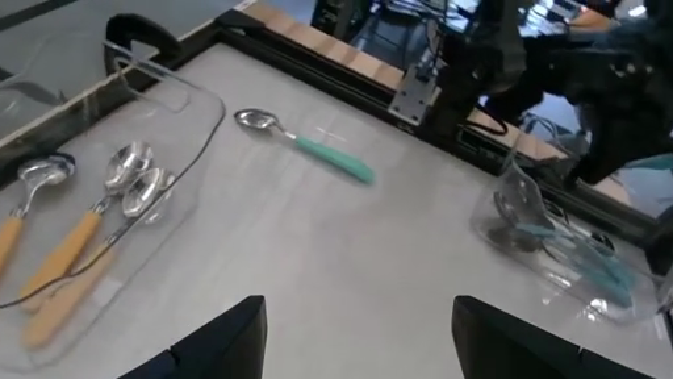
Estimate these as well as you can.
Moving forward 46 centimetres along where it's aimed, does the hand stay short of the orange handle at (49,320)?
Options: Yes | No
No
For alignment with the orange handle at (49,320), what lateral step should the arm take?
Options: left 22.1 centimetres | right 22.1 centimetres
left 22.1 centimetres
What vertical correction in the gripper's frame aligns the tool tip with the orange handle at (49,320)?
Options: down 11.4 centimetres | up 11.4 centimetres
down 11.4 centimetres
